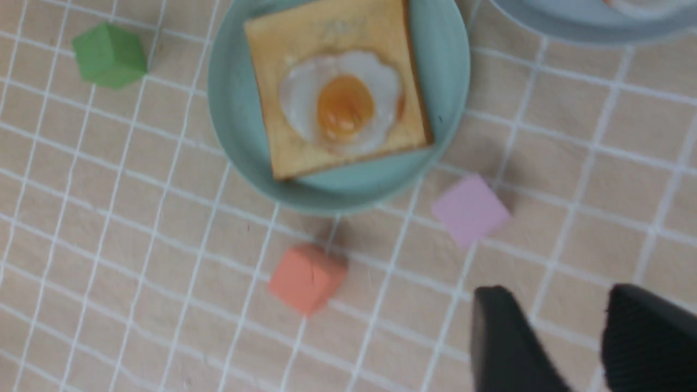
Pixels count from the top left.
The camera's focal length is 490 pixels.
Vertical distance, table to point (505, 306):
0.225 m
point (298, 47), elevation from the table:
0.020 m
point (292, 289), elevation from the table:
0.033 m
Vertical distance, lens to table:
0.332 m
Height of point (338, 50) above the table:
0.020 m
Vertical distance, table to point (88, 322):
0.000 m
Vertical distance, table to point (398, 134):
0.019 m
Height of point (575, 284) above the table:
0.000 m
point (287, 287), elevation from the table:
0.033 m
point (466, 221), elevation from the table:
0.033 m
